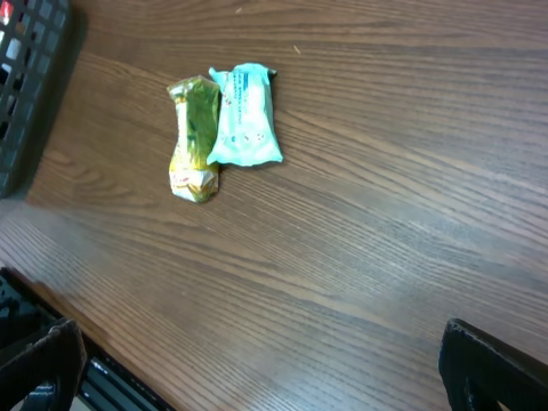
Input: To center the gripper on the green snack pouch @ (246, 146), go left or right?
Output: left
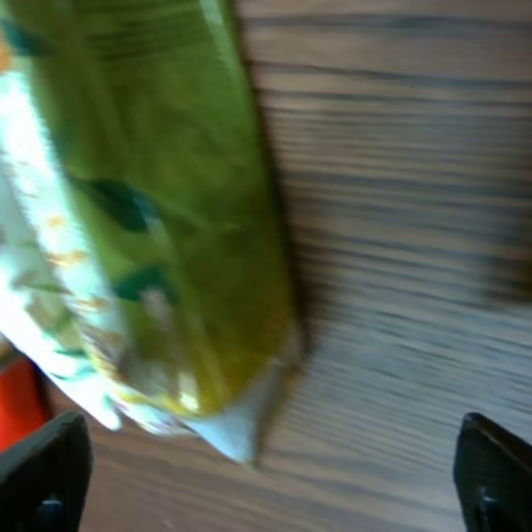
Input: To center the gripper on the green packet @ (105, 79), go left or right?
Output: left
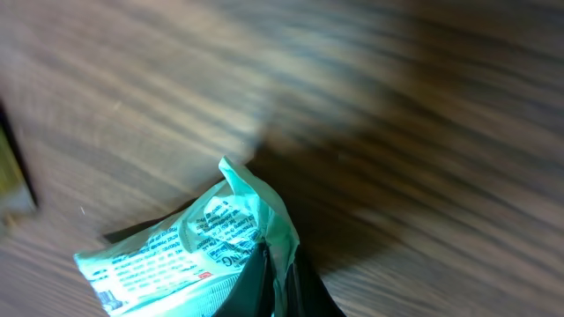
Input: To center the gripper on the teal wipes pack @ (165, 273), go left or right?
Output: left
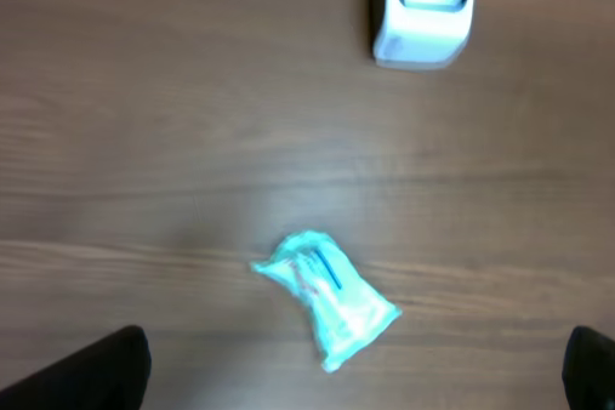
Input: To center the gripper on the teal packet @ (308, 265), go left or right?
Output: left
